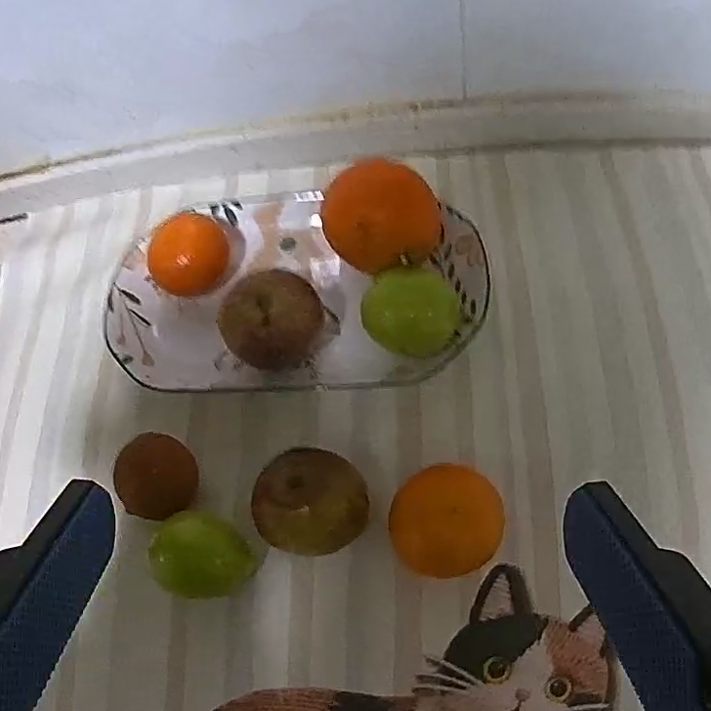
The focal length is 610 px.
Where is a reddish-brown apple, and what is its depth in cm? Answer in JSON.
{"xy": [311, 500], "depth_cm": 31.4}
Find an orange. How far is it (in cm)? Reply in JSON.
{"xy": [447, 520], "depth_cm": 30.2}
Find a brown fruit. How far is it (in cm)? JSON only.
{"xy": [156, 476], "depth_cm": 34.5}
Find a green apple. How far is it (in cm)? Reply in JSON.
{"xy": [200, 554], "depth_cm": 31.7}
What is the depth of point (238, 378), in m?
0.405
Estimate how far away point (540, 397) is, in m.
0.376
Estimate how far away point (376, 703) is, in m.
0.300
